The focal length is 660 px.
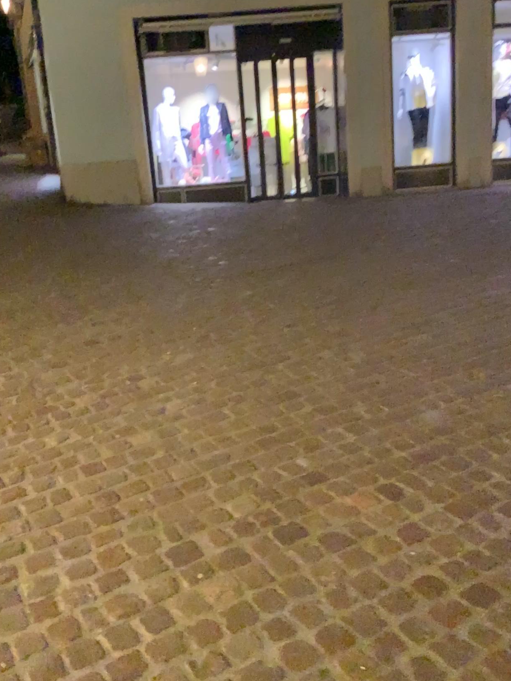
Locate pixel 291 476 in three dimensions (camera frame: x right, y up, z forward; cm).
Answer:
(13, -51, 247)

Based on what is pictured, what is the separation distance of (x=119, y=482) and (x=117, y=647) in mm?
795

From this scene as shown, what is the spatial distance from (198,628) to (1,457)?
4.19ft

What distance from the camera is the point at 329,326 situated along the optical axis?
4056mm

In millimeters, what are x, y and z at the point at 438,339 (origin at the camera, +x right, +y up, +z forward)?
(1047, 8, 3802)

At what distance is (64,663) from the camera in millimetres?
1665

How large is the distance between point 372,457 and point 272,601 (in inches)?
34.8

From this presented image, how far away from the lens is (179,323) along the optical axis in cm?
418

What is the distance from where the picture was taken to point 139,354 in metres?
3.66

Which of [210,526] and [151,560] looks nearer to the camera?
[151,560]

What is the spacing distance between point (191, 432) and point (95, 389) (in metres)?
0.69

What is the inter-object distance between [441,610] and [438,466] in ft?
2.52

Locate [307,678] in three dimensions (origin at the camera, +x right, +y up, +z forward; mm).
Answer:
(124, -811, 1601)

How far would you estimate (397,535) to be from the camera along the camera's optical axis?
2.12m

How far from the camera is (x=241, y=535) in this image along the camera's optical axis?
2142 mm

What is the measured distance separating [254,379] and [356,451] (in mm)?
815

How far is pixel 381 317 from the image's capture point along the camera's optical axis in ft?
13.8

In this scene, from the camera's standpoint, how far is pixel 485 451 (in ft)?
8.61

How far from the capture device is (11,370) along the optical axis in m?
3.52
